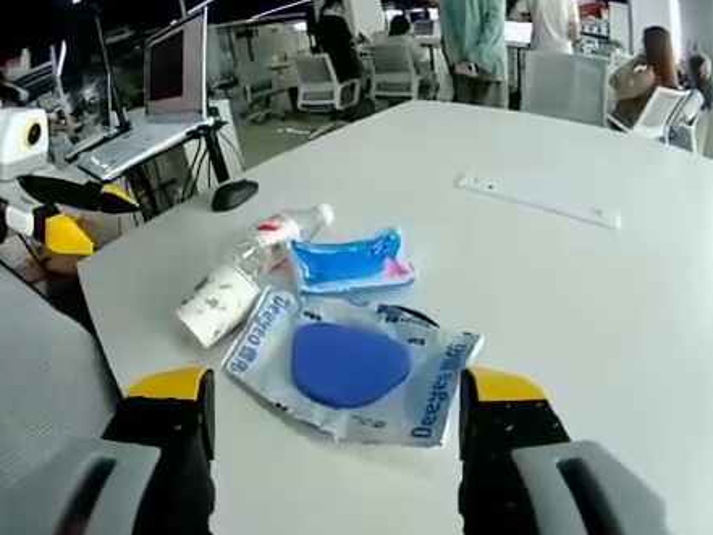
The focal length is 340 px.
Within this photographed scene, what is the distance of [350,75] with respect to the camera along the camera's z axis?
2.909m

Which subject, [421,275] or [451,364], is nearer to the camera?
[451,364]

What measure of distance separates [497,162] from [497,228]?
25.0cm

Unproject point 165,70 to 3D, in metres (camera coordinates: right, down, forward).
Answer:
(-0.449, -0.455, 0.611)

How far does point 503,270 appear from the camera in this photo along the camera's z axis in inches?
15.06

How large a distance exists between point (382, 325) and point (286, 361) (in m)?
0.094

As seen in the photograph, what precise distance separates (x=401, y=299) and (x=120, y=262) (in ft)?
1.536

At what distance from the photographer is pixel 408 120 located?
36.48 inches

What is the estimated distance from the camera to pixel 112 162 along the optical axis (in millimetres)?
498

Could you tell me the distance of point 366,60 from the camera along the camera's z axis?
2917 mm

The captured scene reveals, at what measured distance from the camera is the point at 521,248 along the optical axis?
16.13 inches

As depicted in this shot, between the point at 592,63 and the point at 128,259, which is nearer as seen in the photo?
the point at 128,259

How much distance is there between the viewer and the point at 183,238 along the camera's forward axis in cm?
52.8

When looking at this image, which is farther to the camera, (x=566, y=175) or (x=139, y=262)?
(x=566, y=175)

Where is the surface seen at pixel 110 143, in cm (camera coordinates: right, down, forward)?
(-61.9, -29.5, 65.2)

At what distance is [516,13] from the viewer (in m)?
1.842

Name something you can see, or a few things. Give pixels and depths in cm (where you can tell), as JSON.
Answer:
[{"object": "mesh chair", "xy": [20, 393]}, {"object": "disc", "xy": [353, 366], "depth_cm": 28.1}, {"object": "strip", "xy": [539, 202], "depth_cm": 48.9}]

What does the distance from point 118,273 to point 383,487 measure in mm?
497
